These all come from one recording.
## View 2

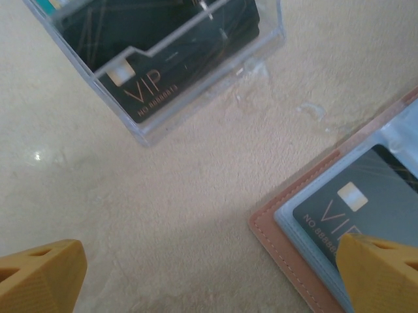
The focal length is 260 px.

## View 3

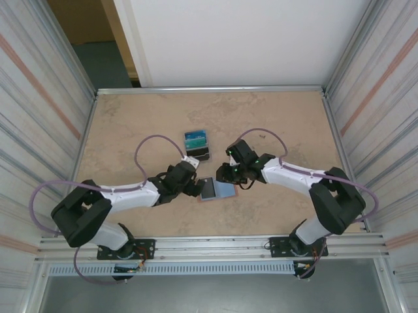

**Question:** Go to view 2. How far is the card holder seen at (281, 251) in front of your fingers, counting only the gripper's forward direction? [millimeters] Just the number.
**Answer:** 19

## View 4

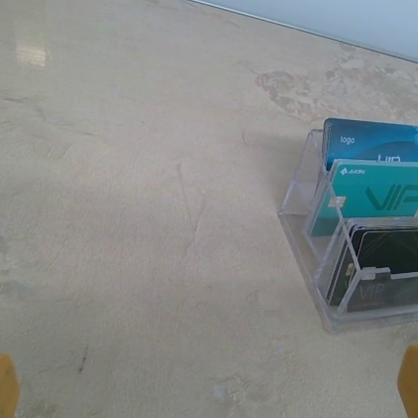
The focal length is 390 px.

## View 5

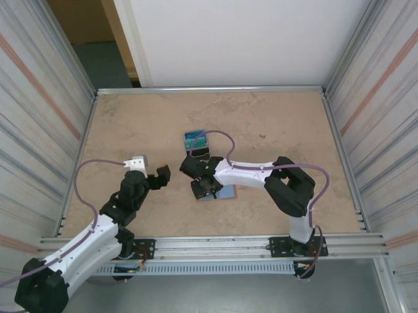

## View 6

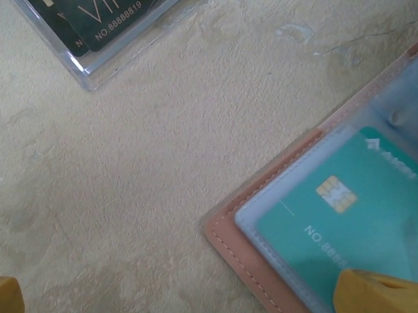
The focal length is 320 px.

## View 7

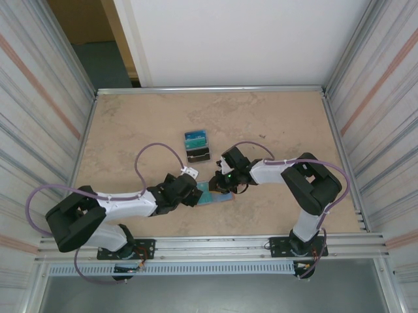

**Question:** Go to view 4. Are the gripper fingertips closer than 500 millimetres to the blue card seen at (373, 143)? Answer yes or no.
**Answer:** yes

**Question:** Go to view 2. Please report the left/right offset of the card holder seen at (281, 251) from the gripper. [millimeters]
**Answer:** right: 34

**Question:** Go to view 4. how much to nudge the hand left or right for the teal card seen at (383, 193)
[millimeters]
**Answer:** right: 122

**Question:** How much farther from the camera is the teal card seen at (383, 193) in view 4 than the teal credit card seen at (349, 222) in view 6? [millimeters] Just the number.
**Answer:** 161

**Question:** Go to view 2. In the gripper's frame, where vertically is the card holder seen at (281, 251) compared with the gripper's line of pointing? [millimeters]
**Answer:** down: 22

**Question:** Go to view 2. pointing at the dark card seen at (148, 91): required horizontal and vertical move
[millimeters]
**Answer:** left: 31, up: 44

